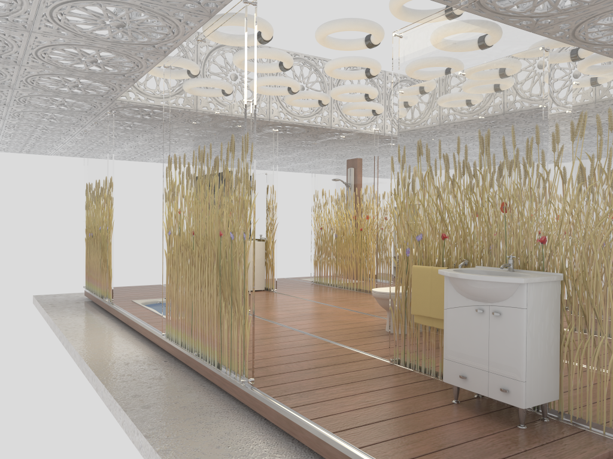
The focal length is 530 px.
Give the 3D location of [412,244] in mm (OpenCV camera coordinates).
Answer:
(790, 110, 3968)

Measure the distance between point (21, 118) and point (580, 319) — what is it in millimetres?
8843

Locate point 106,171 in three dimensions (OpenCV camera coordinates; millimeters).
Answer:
(-2731, -788, 7239)

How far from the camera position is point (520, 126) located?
3.18 meters

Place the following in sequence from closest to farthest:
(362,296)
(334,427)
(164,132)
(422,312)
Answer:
(334,427) < (422,312) < (164,132) < (362,296)

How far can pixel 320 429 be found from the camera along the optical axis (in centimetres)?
285

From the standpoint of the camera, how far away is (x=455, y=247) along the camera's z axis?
361 centimetres

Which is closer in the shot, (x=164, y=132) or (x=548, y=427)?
(x=548, y=427)

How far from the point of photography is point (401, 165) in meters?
4.07

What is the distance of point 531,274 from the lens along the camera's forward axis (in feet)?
9.90

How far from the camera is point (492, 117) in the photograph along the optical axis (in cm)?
335

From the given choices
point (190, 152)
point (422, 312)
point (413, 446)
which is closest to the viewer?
point (413, 446)

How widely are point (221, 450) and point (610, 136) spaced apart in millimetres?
2667

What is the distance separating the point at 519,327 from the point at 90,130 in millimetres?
7343

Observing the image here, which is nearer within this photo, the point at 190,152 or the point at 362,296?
the point at 190,152

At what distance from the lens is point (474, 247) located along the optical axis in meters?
3.47

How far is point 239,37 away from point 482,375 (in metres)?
2.66

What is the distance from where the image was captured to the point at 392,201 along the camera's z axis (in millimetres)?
4159

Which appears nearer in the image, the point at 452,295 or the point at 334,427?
the point at 334,427

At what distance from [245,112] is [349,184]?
17.6ft

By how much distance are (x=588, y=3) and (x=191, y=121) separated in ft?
9.64

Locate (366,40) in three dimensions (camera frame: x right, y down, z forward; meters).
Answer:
(0.63, -2.00, 5.63)

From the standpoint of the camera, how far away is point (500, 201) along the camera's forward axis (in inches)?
130
